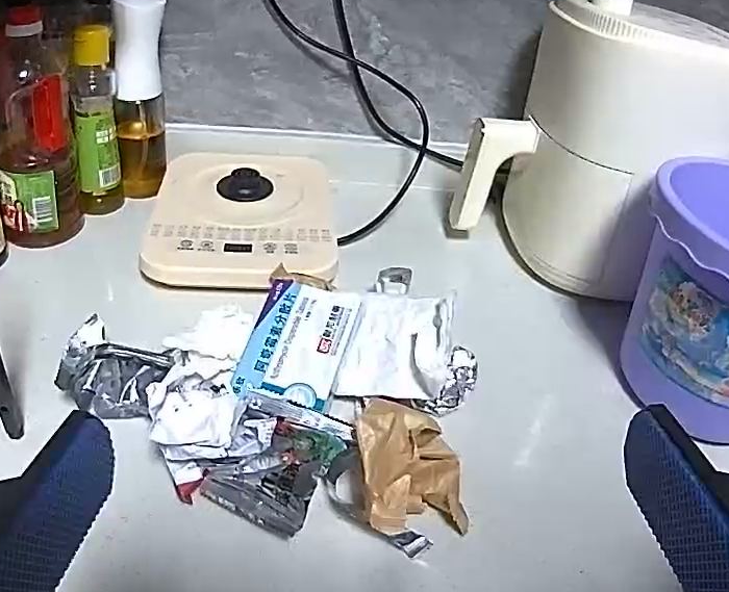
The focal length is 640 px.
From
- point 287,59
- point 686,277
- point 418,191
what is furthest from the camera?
point 418,191

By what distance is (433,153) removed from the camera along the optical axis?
0.703 m

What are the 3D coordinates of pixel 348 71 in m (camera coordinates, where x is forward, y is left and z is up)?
(0.655, 0.017, 0.240)

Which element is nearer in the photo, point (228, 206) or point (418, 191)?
point (228, 206)

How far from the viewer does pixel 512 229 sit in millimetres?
621

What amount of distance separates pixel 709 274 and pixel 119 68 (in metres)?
0.540

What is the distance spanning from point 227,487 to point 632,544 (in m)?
0.250

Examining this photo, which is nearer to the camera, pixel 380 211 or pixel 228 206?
pixel 228 206

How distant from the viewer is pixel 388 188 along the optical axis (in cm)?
70.9

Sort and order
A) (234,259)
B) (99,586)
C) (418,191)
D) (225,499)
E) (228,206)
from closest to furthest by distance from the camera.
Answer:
(99,586) → (225,499) → (234,259) → (228,206) → (418,191)

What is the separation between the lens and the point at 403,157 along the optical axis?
2.319 feet

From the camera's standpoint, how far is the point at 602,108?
1.560 ft

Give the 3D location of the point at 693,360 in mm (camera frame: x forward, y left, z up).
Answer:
(401, -226, -48)

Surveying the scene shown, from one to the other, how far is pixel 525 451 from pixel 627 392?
117mm

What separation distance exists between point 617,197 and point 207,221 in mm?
359

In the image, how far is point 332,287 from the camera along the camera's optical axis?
52.6 cm

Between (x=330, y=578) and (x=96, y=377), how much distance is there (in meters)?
0.196

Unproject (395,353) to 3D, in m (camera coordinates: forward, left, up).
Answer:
(0.426, -0.020, -0.038)

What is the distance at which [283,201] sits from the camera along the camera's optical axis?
609mm

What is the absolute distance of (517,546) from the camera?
356mm

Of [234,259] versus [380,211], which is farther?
[380,211]

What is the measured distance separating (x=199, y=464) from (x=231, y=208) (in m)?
0.296

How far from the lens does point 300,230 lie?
1.862ft
